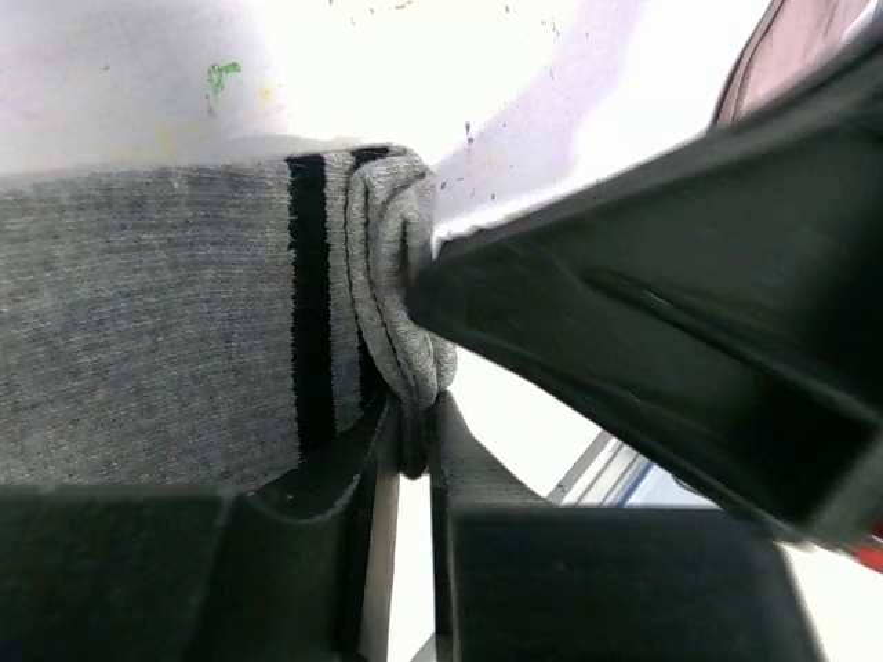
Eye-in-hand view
Prompt: How far are the tips of the gripper jaws from the grey fabric sock located at <185, 341>?
a. 0.033 m b. 0.065 m c. 0.126 m d. 0.017 m
Response: b. 0.065 m

